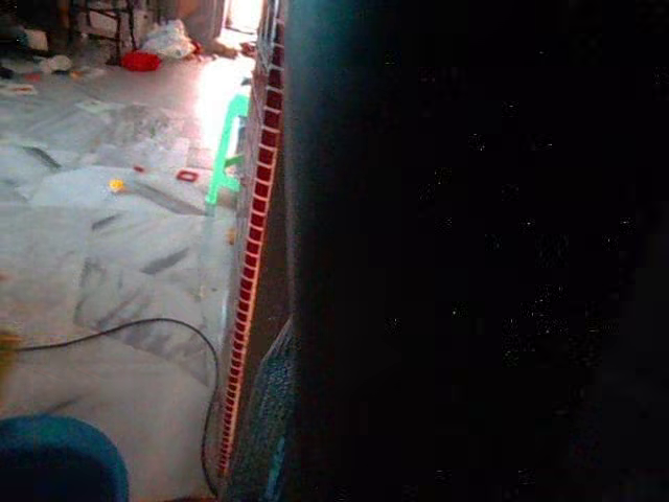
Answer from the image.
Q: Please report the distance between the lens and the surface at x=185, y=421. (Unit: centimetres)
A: about 88.0 cm
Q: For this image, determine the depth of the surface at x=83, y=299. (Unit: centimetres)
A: about 106.8 cm
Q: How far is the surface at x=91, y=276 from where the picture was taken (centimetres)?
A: about 113.7 cm
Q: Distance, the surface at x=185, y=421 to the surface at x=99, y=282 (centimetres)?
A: about 47.9 cm
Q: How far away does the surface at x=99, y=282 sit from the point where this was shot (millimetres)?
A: about 1123 mm
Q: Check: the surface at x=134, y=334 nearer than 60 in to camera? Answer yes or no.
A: yes
